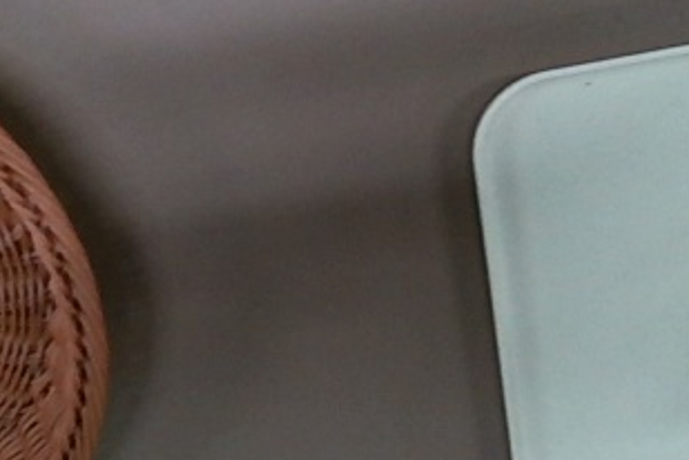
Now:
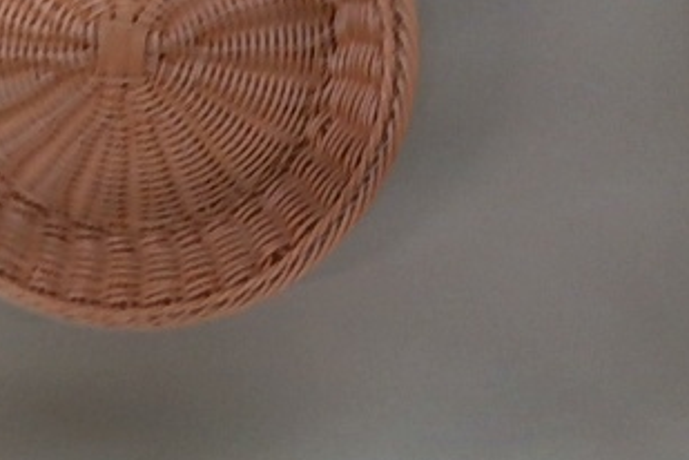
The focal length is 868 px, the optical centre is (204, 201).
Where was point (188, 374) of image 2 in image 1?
out of view
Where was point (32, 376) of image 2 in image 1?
out of view
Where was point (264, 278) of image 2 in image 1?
out of view
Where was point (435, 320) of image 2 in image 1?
out of view
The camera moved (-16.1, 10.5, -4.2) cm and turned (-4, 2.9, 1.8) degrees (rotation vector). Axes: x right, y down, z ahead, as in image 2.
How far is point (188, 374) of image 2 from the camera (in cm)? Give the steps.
In image 1: out of view, so can't triangulate
Estimated depth ≈ 55.4 cm
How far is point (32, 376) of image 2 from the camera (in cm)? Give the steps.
In image 1: out of view, so can't triangulate
Estimated depth ≈ 56.1 cm
